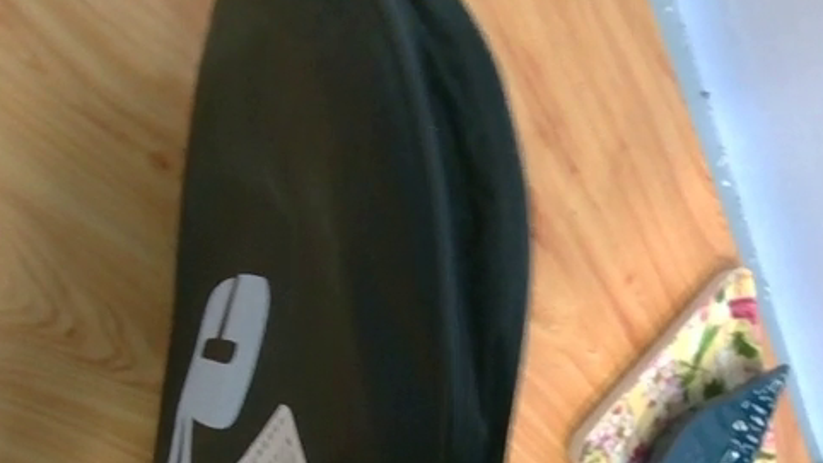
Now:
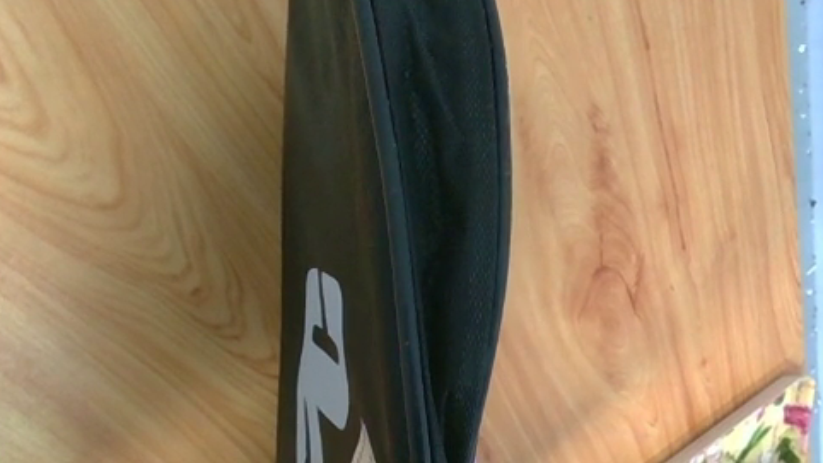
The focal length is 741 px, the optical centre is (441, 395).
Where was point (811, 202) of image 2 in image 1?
[703, 94]
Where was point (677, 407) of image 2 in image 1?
[613, 328]
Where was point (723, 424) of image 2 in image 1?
[667, 334]
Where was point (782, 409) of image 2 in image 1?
[726, 305]
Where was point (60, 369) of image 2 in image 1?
out of view
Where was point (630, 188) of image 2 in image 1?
hidden
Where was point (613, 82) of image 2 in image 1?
hidden
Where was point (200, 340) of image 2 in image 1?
[90, 378]
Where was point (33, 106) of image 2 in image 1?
out of view
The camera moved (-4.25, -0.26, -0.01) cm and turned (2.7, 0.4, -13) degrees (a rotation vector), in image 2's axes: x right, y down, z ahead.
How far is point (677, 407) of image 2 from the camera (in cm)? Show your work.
Match in image 1: (613, 328)
Lens distortion: small
Corrected for the turn = (613, 328) rotated by (-2.7, -0.4, 13) degrees = (614, 402)
Shift in x = 614 - 677 = -63 px
Pixels from centre = 614 - 441 = 173 px
Depth = (focal length × move right - pixels from centre × move ahead) / shift = (741 × (-4.25) - 173 × (-0.01)) / (-63) = (-3149.25 - (-1.73)) / (-63) = -3147.52 / (-63) = 50.0 cm
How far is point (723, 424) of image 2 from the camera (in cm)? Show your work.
Match in image 1: (667, 334)
Lens distortion: small
Corrected for the turn = (667, 334) rotated by (-2.7, -0.4, 13) degrees = (665, 420)
Shift in x = 665 - 723 = -58 px
Pixels from centre = 665 - 441 = 224 px
Depth = (focal length × move right - pixels from centre × move ahead) / shift = (741 × (-4.25) - 224 × (-0.01)) / (-58) = (-3149.25 - (-2.24)) / (-58) = -3147.01 / (-58) = 54.3 cm
